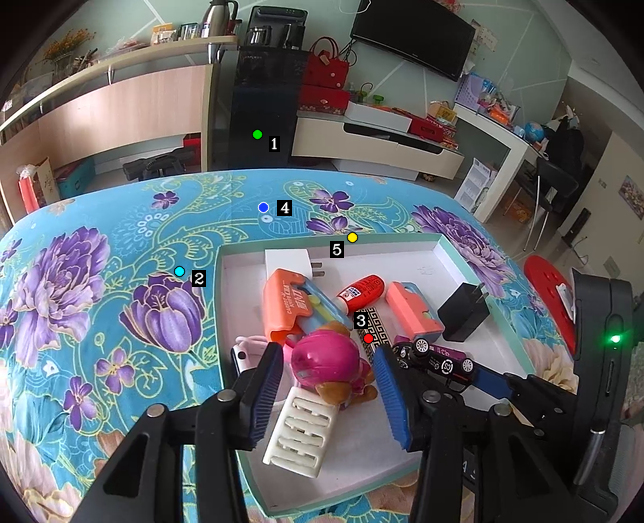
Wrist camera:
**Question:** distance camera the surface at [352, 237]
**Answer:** 27.2 cm

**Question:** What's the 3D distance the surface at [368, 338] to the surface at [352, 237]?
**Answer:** 12.0 cm

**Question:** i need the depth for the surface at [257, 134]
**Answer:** 102.3 cm

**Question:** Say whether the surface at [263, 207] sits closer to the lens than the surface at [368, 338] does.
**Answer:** No

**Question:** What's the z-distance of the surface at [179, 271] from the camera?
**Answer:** 22.5 cm

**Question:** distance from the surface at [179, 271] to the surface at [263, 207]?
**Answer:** 14.0 cm

